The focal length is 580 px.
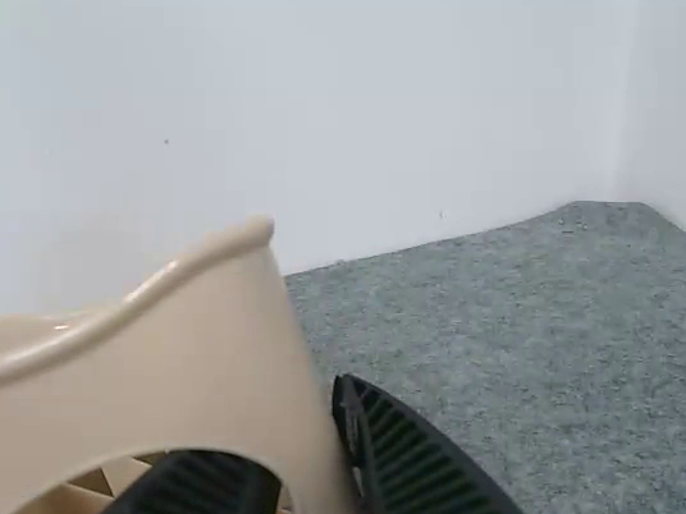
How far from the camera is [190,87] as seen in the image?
0.421 meters

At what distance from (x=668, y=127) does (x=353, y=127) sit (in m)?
0.287

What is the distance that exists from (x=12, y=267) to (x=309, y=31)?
27.6 cm

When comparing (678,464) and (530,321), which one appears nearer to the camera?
(678,464)

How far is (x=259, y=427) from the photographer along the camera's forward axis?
4.08 inches

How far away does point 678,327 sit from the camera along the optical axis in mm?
381

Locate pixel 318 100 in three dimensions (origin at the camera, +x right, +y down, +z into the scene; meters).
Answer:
(-0.019, -0.122, 0.454)

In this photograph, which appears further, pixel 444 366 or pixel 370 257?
pixel 370 257

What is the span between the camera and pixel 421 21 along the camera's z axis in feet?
1.500

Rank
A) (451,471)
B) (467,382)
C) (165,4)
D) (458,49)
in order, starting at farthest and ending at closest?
1. (458,49)
2. (165,4)
3. (467,382)
4. (451,471)

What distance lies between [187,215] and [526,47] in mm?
317

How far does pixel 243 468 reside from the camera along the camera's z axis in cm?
10.0

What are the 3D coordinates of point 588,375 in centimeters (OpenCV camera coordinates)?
(14.8, 7.2, 34.4)

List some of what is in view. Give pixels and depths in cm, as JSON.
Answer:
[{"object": "white wall", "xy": [195, 92], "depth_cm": 42.3}]

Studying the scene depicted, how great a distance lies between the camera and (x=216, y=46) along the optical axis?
16.40 inches

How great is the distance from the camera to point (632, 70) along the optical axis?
0.531 meters

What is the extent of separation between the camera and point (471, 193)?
1.757 ft

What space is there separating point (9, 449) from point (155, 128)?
359mm
